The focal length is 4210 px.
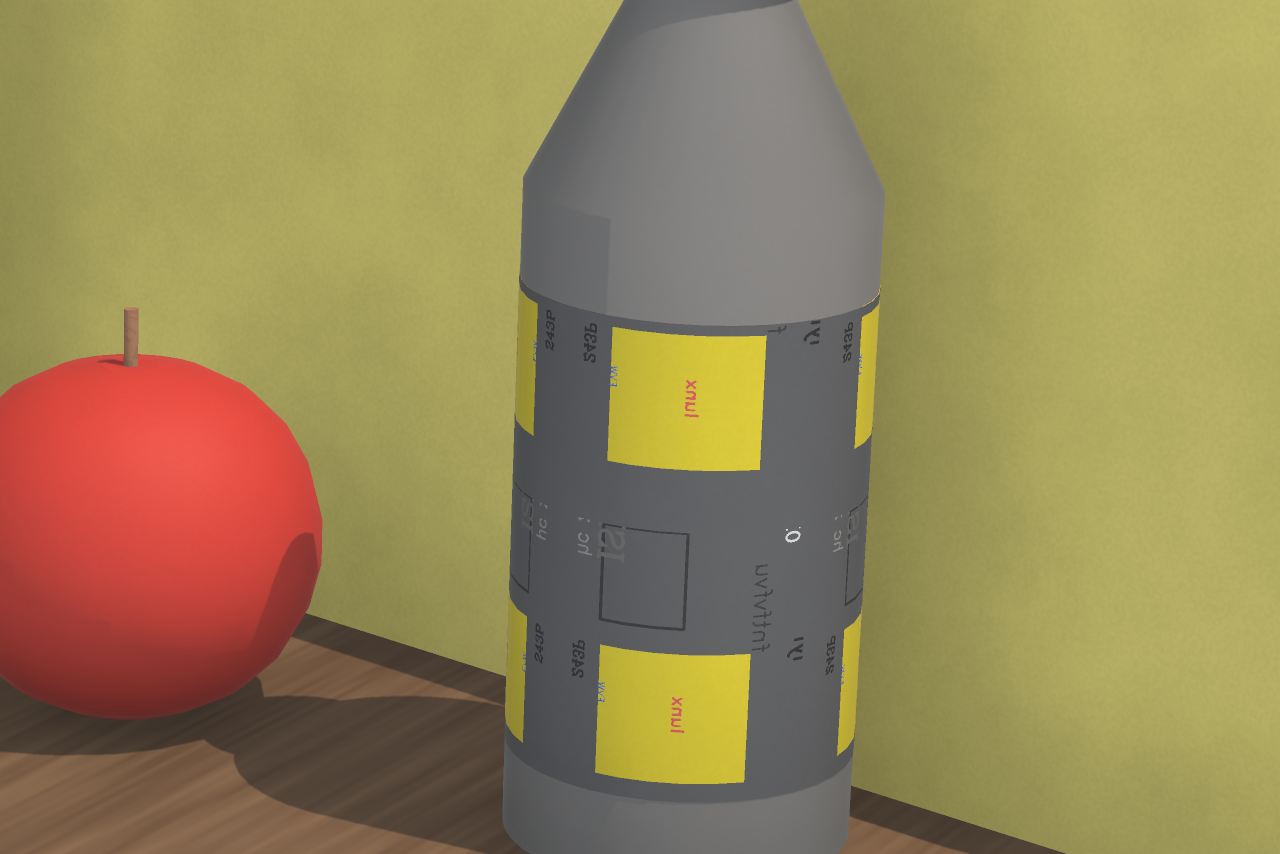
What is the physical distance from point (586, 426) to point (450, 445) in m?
0.110

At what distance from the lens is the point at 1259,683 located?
0.669 meters

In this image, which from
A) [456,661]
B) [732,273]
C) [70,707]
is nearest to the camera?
[732,273]

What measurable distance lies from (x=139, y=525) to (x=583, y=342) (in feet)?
0.312

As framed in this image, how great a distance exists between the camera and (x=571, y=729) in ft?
2.221

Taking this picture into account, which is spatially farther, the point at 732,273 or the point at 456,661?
the point at 456,661

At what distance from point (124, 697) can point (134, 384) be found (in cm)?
5.4

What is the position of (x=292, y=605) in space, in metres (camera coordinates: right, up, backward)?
(-0.060, -0.031, -0.731)

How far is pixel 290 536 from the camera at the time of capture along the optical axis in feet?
2.382

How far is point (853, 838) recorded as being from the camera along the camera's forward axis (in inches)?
27.65

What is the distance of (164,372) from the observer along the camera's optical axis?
731 millimetres

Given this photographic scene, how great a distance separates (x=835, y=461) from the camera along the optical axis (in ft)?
2.194

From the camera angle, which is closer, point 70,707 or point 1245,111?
point 1245,111

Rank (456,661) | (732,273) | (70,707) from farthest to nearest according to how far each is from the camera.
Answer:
(456,661) → (70,707) → (732,273)

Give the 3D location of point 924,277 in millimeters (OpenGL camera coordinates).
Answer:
(47, 25, -695)

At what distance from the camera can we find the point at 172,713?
28.98 inches

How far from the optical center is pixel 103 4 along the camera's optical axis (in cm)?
80.3

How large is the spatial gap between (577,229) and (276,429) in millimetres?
100

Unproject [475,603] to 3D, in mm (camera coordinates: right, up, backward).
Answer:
(-30, -32, -773)

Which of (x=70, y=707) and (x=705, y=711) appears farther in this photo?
(x=70, y=707)

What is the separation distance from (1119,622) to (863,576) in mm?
43

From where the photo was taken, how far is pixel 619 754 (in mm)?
673
